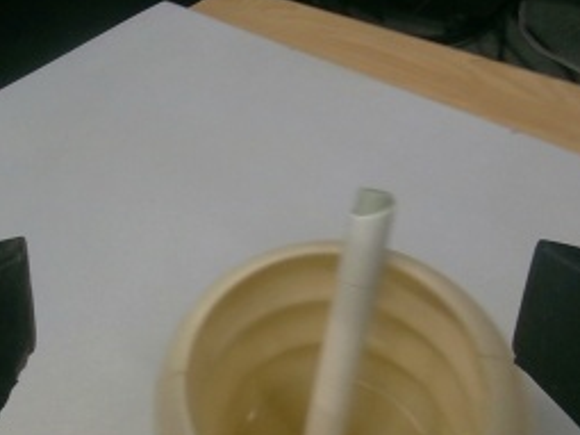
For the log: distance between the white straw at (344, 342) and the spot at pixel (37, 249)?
approximately 24.1 centimetres

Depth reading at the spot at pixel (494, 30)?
approximately 163.0 centimetres

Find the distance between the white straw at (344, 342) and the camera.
approximately 15.0 centimetres

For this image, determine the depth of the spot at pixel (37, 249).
approximately 30.6 centimetres

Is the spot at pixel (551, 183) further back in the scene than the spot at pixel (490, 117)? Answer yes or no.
no

